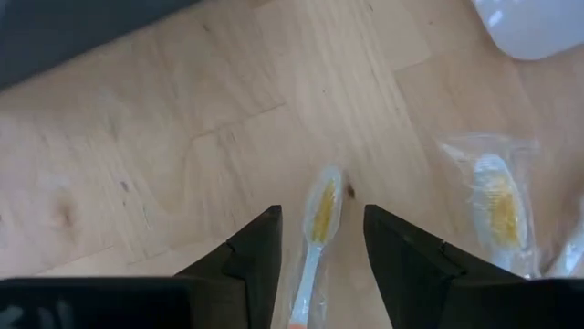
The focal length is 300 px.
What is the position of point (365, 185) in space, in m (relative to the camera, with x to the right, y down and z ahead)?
(0.030, 0.008, 0.121)

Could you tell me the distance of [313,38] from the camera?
128 mm

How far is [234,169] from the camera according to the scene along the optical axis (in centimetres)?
12.8

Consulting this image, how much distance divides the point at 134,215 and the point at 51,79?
7.8 cm

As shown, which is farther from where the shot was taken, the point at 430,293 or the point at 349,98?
the point at 349,98

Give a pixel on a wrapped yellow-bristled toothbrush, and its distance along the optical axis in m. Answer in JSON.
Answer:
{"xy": [310, 260], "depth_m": 0.122}

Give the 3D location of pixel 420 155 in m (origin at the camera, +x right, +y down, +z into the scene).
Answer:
(0.052, -0.004, 0.120)

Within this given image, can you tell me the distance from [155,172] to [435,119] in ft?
0.401

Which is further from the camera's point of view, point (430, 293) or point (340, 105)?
point (340, 105)

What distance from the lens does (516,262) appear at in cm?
11.1

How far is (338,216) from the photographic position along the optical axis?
12.2 cm

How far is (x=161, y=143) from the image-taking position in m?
0.132

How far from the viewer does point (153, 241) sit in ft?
0.424

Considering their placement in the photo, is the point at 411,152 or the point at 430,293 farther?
the point at 411,152

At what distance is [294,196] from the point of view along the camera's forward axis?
12.4 cm

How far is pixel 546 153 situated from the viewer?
0.115m

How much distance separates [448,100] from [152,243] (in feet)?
0.459

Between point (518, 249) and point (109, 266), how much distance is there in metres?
0.171
